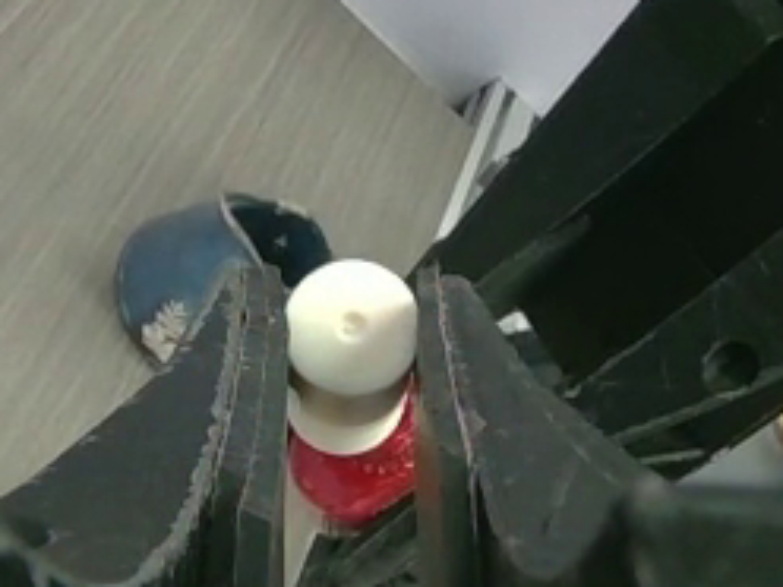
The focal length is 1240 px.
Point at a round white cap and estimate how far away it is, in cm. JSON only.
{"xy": [352, 314], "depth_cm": 13.0}
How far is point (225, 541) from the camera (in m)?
0.074
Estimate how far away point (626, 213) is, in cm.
24.1
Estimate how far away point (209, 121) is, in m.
0.717
